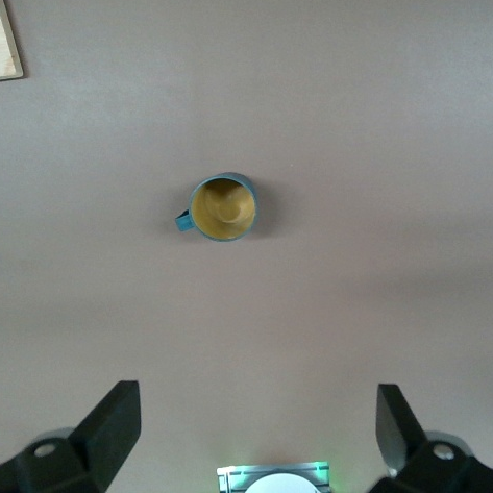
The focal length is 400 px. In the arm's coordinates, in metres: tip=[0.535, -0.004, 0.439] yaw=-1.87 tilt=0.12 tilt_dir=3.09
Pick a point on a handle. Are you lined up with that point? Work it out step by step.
Handle: at (183, 222)
Where the gripper would land: (269, 216)
Offset right in the picture ≈ -0.108 m
Offset up in the picture ≈ 0.007 m
Picture right, in the arm's axes = (cos(yaw), sin(yaw)) = (cos(-1.87), sin(-1.87)) = (-0.295, -0.956)
Picture up, in the arm's axes = (-sin(yaw), cos(yaw)) = (0.956, -0.295)
Move = offset right × picture right + offset up × picture up = -0.108 × (-0.295, -0.956) + 0.007 × (0.956, -0.295) = (0.039, 0.101) m
New position = tip + move = (0.535, -0.004) + (0.039, 0.101) = (0.574, 0.097) m
Length of the move = √(0.039² + 0.101²) = 0.108 m
Lined up (within 0.02 m)? 0.108 ≥ 0.02, so no
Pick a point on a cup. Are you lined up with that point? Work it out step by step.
Cup: at (222, 211)
Where the gripper would land: (269, 216)
Offset right in the picture ≈ -0.068 m
Offset up in the picture ≈ 0.009 m
Picture right, in the arm's axes = (cos(yaw), sin(yaw)) = (cos(-1.87), sin(-1.87)) = (-0.295, -0.956)
Picture up, in the arm's axes = (-sin(yaw), cos(yaw)) = (0.956, -0.295)
Move = offset right × picture right + offset up × picture up = -0.068 × (-0.295, -0.956) + 0.009 × (0.956, -0.295) = (0.029, 0.062) m
New position = tip + move = (0.535, -0.004) + (0.029, 0.062) = (0.564, 0.058) m
Length of the move = √(0.029² + 0.062²) = 0.068 m
Lined up (within 0.02 m)? 0.068 ≥ 0.02, so no
